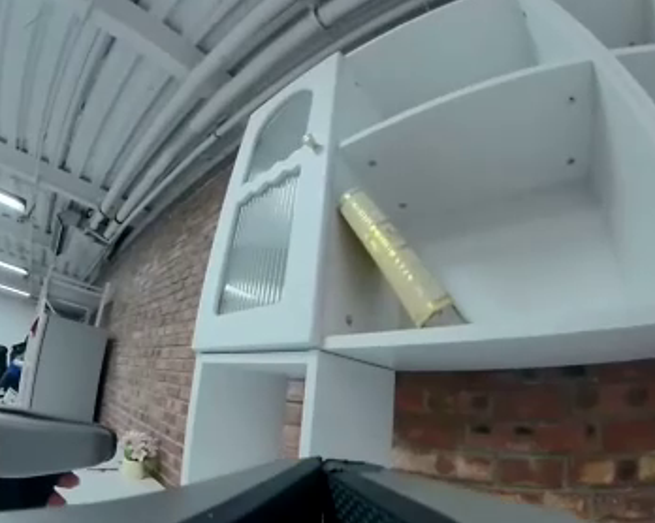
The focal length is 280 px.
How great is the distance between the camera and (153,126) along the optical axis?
146.5cm

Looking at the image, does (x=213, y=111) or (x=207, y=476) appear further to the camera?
(x=213, y=111)

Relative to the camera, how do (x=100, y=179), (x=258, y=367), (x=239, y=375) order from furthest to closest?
(x=100, y=179) > (x=239, y=375) > (x=258, y=367)

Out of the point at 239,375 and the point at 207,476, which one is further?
the point at 239,375

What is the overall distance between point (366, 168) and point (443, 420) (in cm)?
48.3

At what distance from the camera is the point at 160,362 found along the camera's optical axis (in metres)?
1.225

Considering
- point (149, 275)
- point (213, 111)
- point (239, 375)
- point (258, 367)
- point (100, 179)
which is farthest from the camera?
point (100, 179)

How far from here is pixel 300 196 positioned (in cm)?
44.1

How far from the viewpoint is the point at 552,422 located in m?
0.354

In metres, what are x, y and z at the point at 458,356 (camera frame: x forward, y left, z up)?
(0.316, -0.162, -0.111)

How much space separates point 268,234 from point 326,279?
0.551ft

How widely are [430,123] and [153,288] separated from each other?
1.811 meters

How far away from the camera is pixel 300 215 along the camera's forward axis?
0.421 meters

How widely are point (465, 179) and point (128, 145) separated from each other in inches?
101.26

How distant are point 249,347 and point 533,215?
0.535m

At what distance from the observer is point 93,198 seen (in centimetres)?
242.9

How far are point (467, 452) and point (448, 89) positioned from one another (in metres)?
0.778

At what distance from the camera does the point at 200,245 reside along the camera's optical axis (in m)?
1.407

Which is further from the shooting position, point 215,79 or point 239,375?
point 215,79

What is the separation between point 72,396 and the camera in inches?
59.43

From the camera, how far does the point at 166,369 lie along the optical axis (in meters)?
1.167

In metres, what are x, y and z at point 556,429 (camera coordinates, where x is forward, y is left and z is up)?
(0.344, -0.389, -0.261)

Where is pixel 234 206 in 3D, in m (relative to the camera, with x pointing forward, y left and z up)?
(0.583, 0.192, 0.119)
